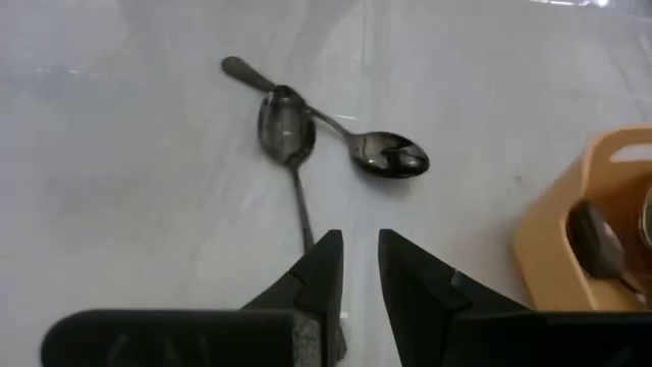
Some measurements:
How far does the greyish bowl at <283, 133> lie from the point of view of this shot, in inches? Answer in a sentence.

From the viewpoint of this photo, the greyish bowl at <283, 133> is 8.7 inches away.

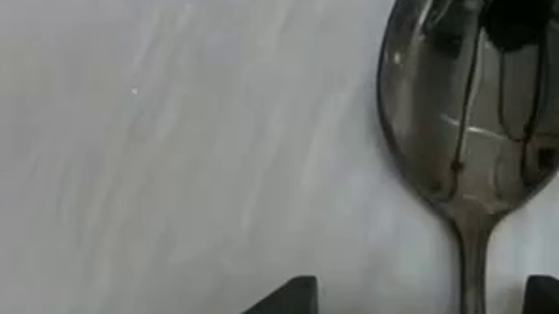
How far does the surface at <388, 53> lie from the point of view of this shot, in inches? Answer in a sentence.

From the viewpoint of this photo, the surface at <388, 53> is 4.3 inches away.

